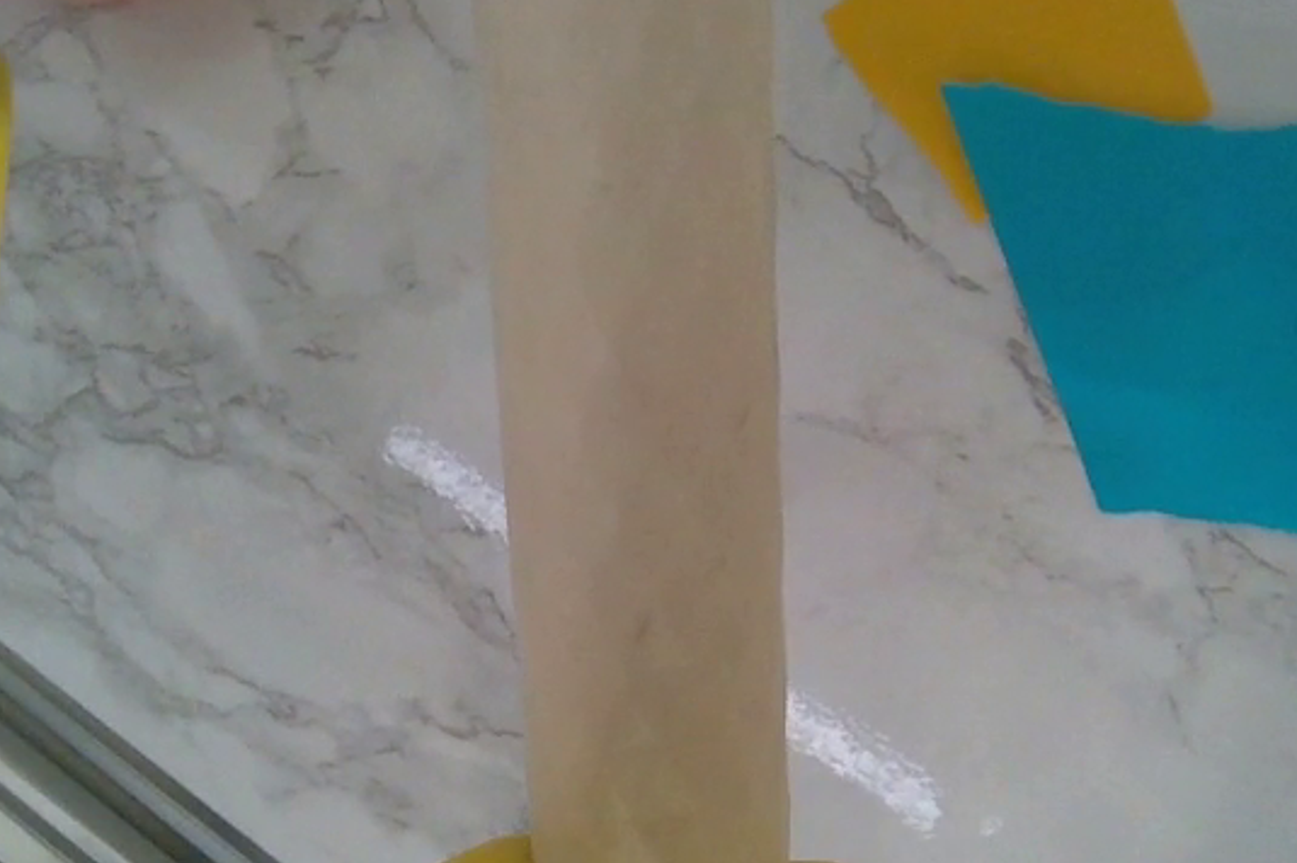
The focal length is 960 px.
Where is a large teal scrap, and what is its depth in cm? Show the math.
Pixel: (1227, 284)
Edges: (1164, 509), (1206, 126)
Apparent size = sqrt((1206 - 1164)**2 + (509 - 126)**2) = 385 px
Physical size ~ 6.3 cm
Distance = focal length * physical size / apparent size = 960 * 6.3 / 385 = 15.7 cm
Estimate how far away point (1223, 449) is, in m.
0.162
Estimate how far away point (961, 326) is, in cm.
17.2
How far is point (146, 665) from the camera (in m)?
0.264
